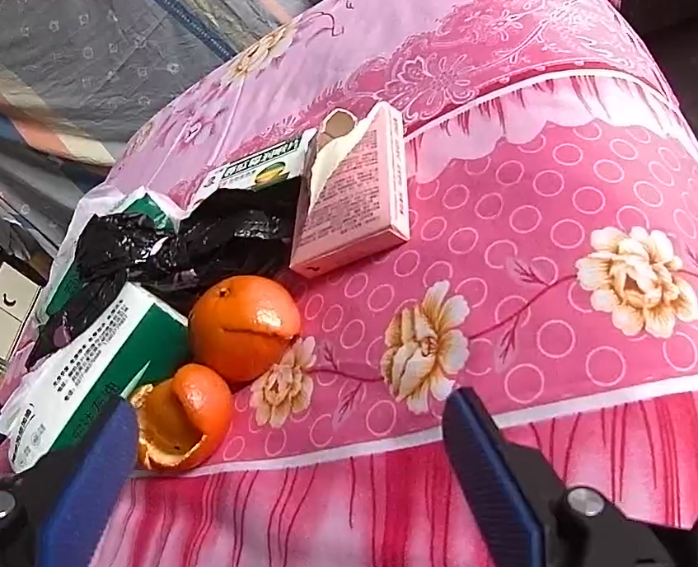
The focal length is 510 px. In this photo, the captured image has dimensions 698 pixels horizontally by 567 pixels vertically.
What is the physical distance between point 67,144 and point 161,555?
1.89 metres

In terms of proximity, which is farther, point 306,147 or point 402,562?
point 306,147

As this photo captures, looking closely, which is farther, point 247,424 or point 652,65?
point 652,65

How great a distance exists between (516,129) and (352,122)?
95mm

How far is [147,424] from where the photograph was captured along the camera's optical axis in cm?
24.5

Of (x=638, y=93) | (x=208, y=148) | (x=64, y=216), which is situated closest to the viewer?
(x=638, y=93)

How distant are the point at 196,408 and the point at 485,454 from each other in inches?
6.73

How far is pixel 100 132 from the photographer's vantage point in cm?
164.2

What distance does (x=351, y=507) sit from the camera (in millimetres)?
176

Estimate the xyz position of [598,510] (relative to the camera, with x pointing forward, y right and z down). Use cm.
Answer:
(7.2, 4.3, 3.8)

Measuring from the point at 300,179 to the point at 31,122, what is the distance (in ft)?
6.03

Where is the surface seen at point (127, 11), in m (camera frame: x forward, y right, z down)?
(1.289, -0.663, -0.842)

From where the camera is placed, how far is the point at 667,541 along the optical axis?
0.07m

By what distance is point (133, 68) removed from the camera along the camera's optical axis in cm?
145.1

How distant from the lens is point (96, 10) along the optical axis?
1.28 metres

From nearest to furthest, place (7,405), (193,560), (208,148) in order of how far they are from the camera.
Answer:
(193,560) → (7,405) → (208,148)

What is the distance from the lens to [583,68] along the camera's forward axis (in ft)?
0.80

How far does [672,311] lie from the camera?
15.5 cm

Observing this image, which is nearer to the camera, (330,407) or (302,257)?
(330,407)

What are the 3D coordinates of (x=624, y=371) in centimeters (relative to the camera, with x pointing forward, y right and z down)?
(14.9, 9.2, 2.9)

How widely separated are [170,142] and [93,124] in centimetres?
129.0

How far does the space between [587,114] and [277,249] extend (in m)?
0.18

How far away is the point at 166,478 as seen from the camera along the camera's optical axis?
0.25 m
